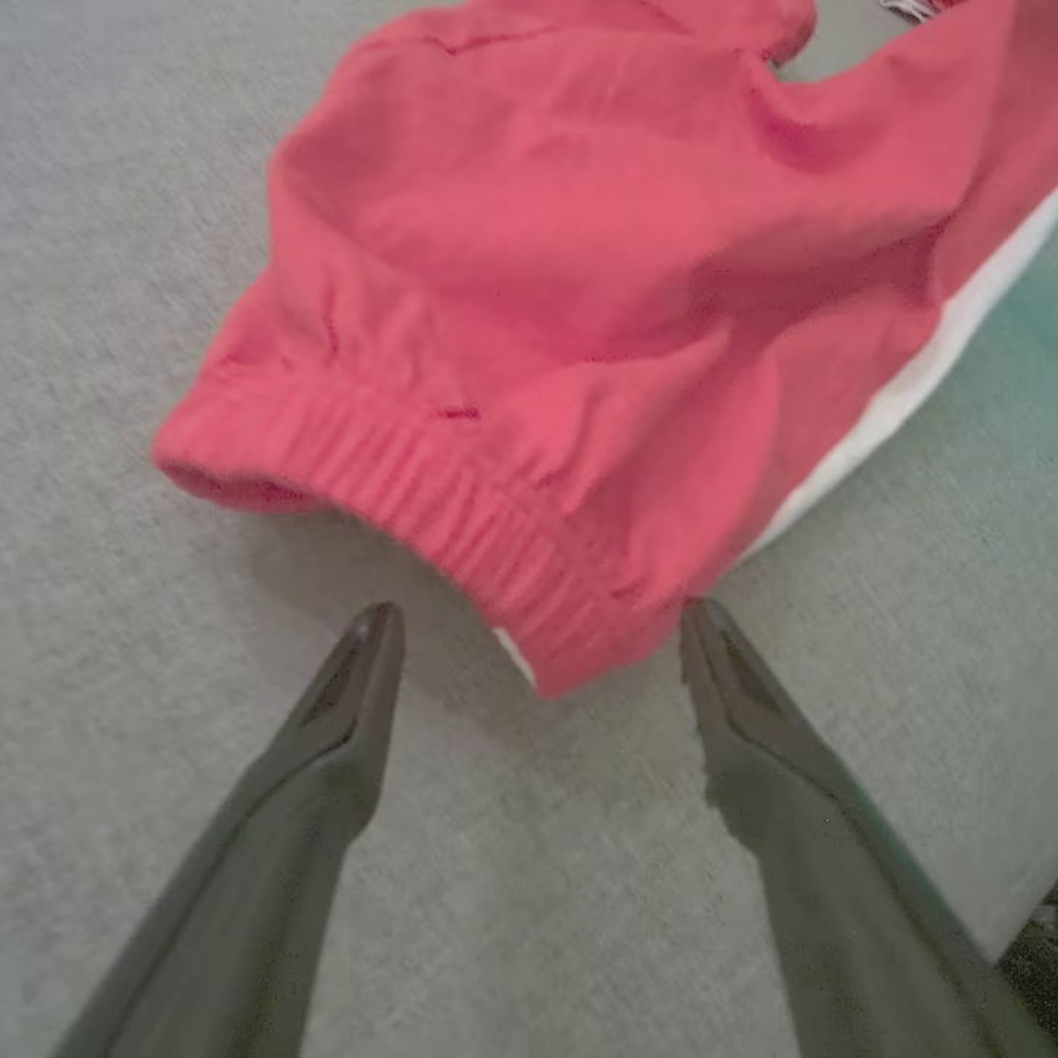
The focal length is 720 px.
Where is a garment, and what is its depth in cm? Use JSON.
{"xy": [645, 262], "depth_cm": 14.8}
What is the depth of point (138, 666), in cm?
13.1
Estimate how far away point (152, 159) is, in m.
0.18
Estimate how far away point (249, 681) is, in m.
0.14
